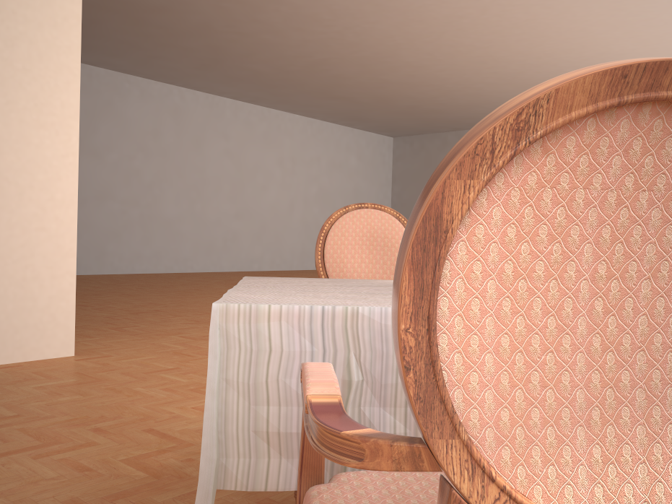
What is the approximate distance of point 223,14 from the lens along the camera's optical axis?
9189 mm

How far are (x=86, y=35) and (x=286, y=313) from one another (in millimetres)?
10723

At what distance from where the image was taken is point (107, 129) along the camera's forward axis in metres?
12.5

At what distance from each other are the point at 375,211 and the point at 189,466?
1.11 metres

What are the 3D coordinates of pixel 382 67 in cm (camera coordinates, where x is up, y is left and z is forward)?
(339, -86, 1179)

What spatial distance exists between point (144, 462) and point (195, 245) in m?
12.2

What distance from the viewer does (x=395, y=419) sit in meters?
1.07

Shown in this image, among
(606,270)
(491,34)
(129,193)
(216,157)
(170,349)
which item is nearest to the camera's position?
(606,270)

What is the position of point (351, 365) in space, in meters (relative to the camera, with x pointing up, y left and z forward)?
(-0.19, -0.02, 1.06)

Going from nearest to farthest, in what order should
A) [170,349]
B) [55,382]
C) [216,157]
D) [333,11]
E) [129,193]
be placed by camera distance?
1. [55,382]
2. [170,349]
3. [333,11]
4. [129,193]
5. [216,157]

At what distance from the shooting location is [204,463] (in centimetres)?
103

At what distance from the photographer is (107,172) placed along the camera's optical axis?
41.0 ft

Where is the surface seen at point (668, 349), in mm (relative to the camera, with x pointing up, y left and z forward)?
(-83, -280, 544)

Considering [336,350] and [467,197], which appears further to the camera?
[336,350]

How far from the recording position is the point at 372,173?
1889cm

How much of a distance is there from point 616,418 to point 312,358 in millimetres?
579

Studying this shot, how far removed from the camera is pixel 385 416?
1064 millimetres

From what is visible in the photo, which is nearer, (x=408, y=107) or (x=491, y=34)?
(x=491, y=34)

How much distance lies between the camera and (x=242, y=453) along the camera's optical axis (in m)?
1.05

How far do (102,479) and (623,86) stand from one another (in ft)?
6.66

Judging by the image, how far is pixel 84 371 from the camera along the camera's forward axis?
3.64m

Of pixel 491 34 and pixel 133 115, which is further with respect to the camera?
pixel 133 115

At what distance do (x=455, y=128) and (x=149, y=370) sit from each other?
1526cm
